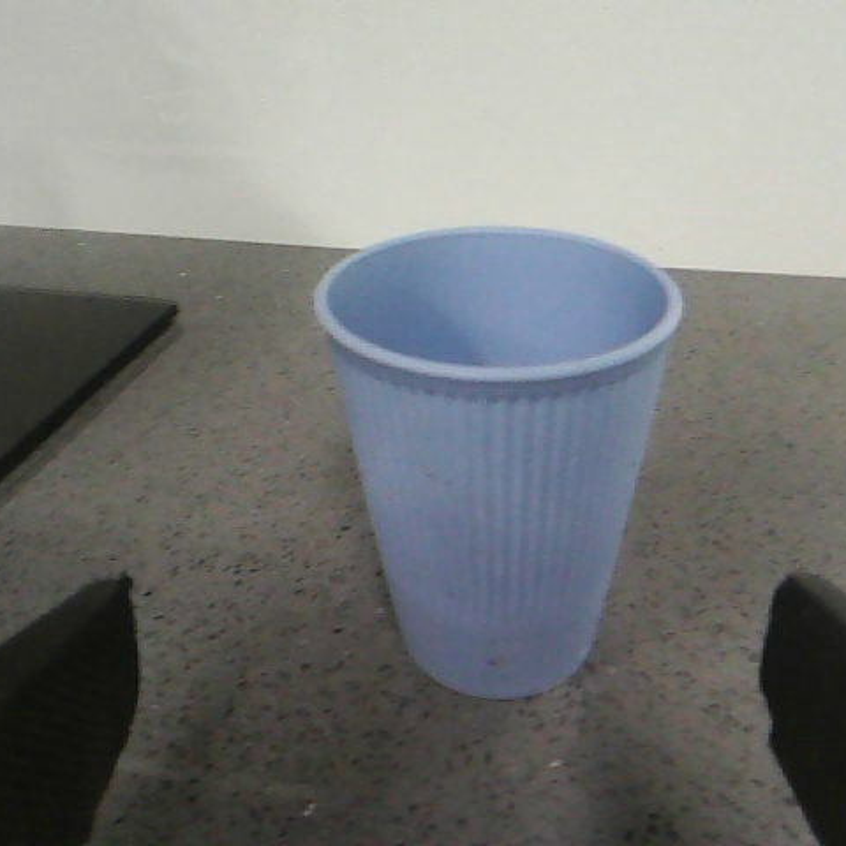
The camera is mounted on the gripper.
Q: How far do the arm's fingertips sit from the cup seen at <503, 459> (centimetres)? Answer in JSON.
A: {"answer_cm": 5.8}
